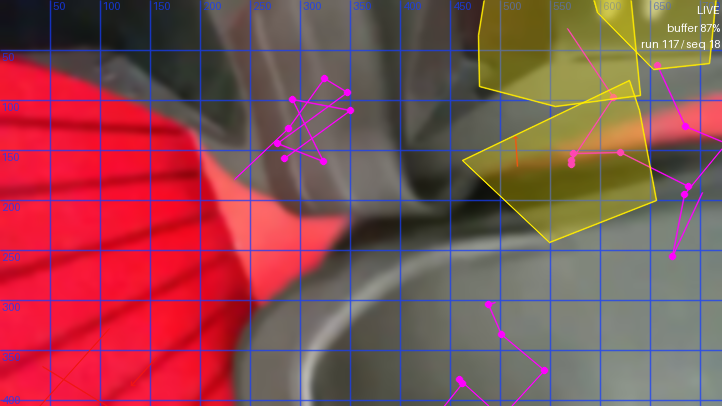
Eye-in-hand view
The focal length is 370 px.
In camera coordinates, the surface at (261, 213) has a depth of 249 mm.
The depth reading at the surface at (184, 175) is 237 mm.
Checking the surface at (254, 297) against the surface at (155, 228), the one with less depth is the surface at (155, 228).
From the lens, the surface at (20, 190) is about 149 mm away.
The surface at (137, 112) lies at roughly 218 mm from the camera.
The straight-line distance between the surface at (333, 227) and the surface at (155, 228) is 103 mm.
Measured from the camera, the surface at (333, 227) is 236 mm away.
